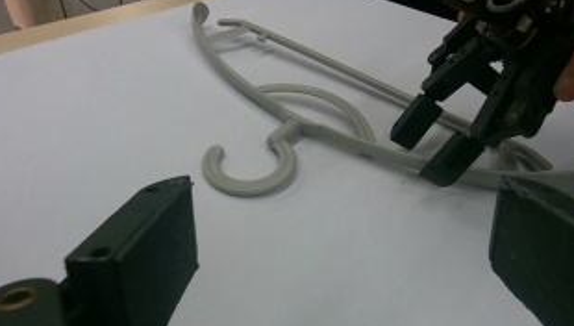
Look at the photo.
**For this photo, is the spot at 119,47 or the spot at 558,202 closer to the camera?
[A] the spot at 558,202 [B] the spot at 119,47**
[A] the spot at 558,202

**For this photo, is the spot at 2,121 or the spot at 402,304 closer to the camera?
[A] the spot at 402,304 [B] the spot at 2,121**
[A] the spot at 402,304

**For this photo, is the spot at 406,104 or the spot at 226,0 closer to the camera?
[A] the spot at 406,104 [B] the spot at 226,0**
[A] the spot at 406,104

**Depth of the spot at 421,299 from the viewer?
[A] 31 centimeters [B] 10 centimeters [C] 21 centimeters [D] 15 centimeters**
[C] 21 centimeters

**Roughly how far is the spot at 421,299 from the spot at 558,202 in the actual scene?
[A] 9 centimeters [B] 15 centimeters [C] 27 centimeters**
[B] 15 centimeters

